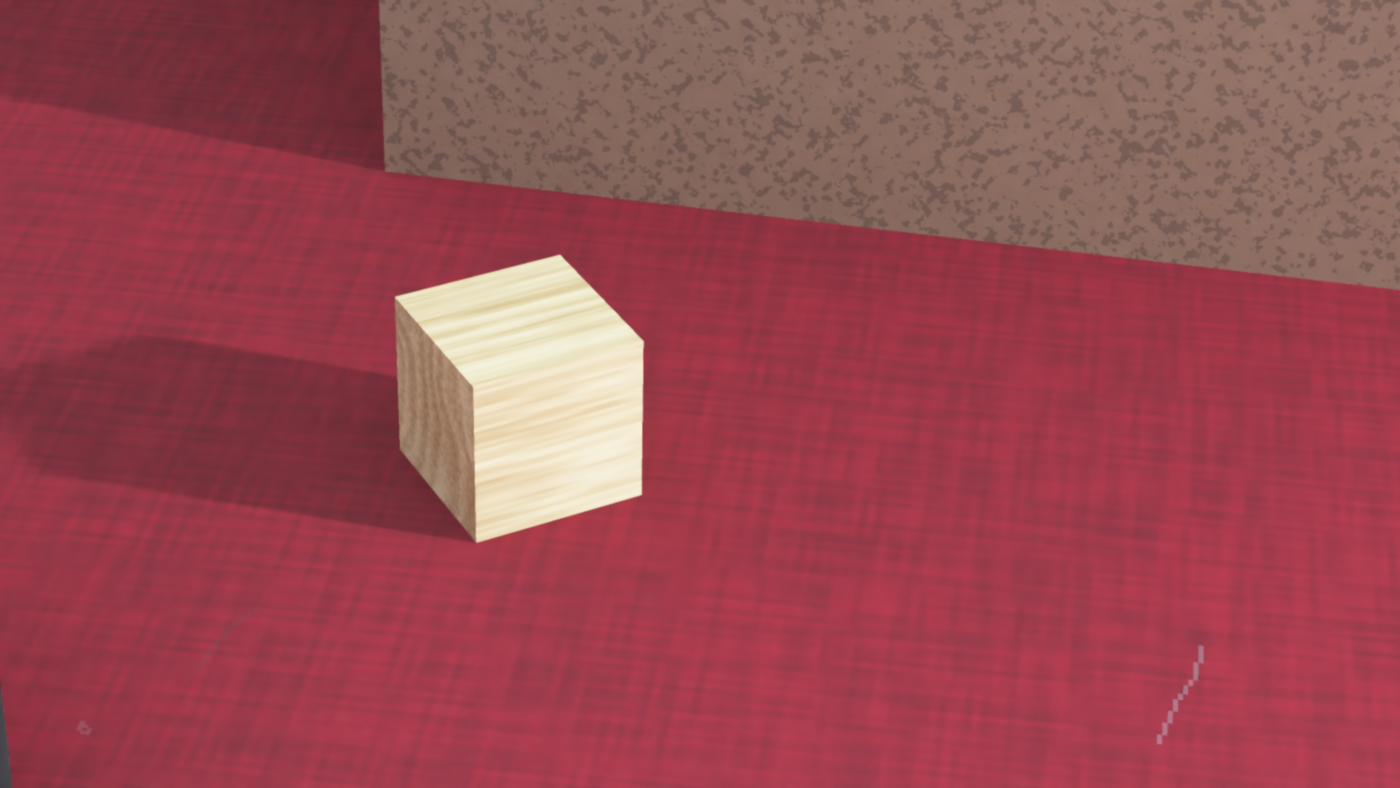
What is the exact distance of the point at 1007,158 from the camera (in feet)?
1.75

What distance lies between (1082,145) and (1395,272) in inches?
2.10

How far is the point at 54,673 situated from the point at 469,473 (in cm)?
6.3

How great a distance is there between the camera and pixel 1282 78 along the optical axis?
1.690 feet

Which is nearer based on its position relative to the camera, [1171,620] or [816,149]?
[1171,620]

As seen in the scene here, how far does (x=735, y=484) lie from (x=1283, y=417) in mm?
84

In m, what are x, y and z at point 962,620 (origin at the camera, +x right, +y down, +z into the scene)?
(0.036, 0.031, 0.456)

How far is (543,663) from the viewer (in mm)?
446

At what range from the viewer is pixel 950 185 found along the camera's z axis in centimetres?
53.7

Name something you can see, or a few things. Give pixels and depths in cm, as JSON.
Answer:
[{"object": "block", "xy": [519, 396], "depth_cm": 45.9}]

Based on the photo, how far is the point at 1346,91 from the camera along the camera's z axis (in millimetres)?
514

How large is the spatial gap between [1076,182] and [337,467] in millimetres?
129

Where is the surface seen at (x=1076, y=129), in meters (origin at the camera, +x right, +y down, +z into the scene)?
(0.059, -0.041, 0.527)

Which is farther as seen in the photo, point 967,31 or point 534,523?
point 967,31

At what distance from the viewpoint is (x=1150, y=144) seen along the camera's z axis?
526mm

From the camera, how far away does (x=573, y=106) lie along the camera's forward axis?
0.54 meters

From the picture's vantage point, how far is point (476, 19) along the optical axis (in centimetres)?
53.7
